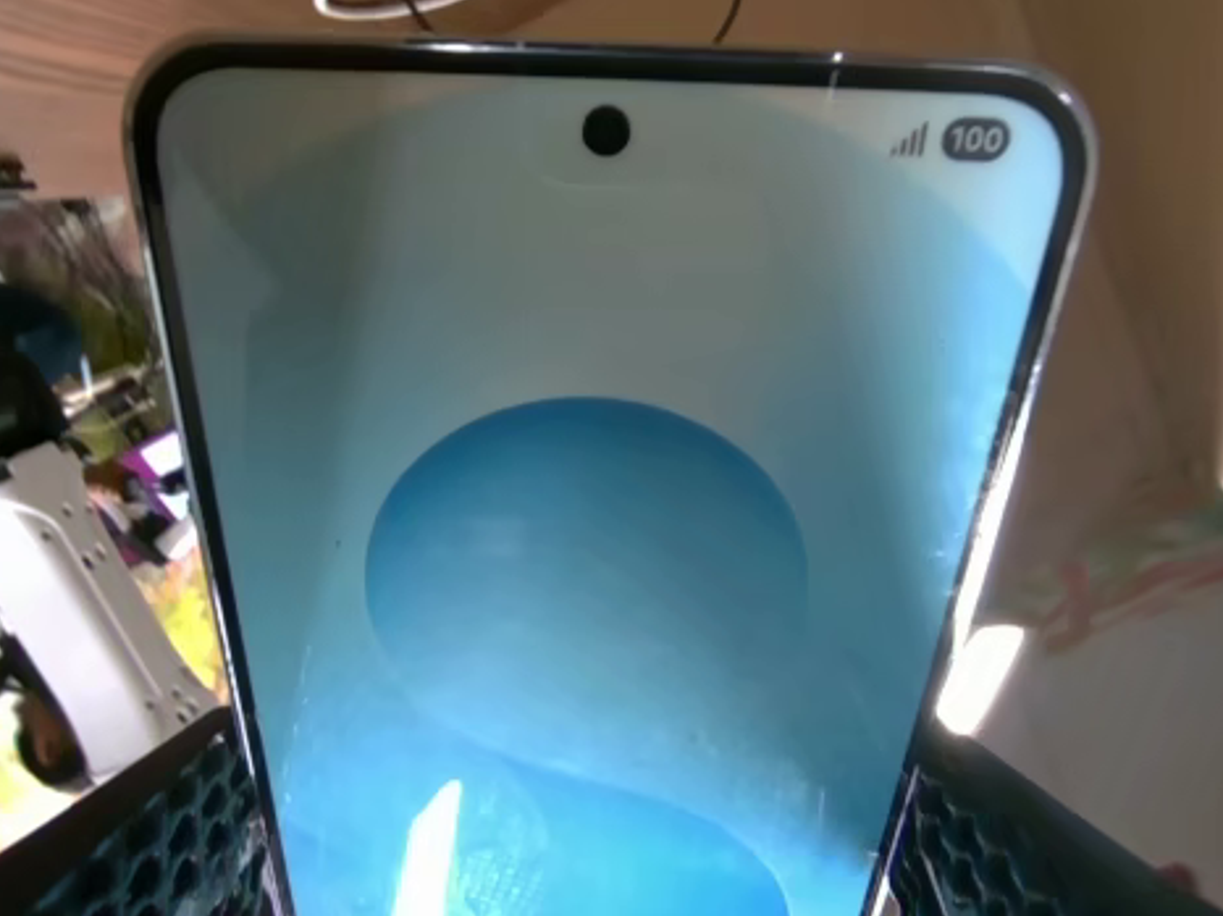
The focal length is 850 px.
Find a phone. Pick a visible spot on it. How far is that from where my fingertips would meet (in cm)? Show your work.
Where the fingertips would meet: pixel (578, 750), depth ≈ 9.5 cm
Phone: pixel (612, 300), depth ≈ 6.5 cm
Ahead = object depth - fingertip depth = 6.5 - 9.5 = -3.0 cm
Right of the fingertips ≈ 0.3 cm
Down from the fingertips ≈ -4.5 cm
Straight-line distance = √(ahead² + right² + down²) = √((-3.0)² + 0.3² + (-4.5)²) = 5.4 cm
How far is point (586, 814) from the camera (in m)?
0.088
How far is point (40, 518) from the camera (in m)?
0.431
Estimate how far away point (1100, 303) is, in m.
0.860
